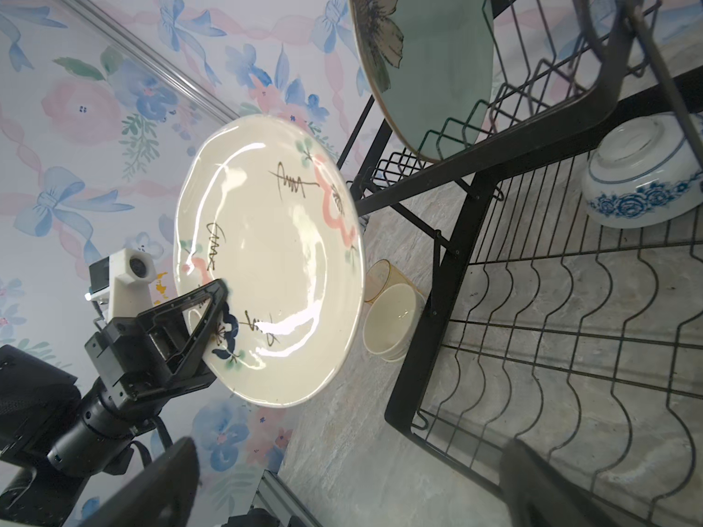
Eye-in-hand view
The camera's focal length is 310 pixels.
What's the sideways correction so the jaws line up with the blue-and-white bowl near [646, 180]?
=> Right 275 mm
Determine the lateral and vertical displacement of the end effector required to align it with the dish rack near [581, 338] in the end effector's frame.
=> Right 250 mm / down 115 mm
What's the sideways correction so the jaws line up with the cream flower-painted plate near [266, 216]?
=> Left 60 mm
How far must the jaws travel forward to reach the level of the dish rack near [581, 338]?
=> 203 mm
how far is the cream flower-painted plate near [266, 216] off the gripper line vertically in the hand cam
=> Up 19 mm
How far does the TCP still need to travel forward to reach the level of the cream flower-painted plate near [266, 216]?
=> 173 mm
